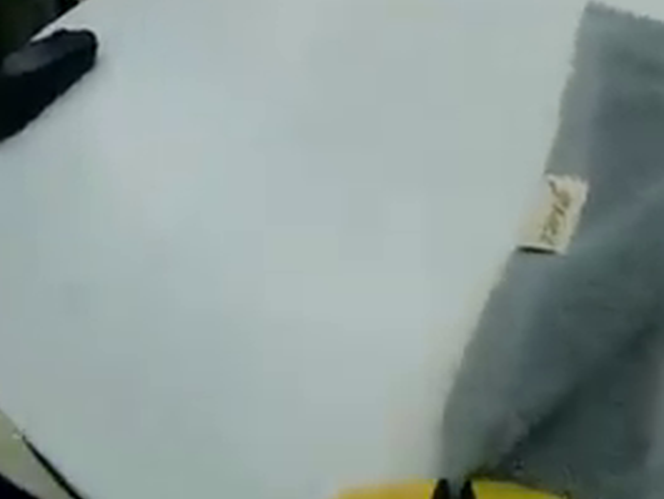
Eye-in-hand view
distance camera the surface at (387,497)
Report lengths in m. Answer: 0.102 meters.
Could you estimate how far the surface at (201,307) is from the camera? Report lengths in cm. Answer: 18.5 centimeters.
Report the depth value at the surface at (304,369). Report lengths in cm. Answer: 16.2 centimeters.
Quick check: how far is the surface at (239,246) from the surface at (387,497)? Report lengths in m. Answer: 0.118 meters.
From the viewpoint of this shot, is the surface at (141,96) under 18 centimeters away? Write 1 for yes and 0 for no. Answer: 0
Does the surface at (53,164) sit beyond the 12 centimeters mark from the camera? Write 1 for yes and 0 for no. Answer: 1
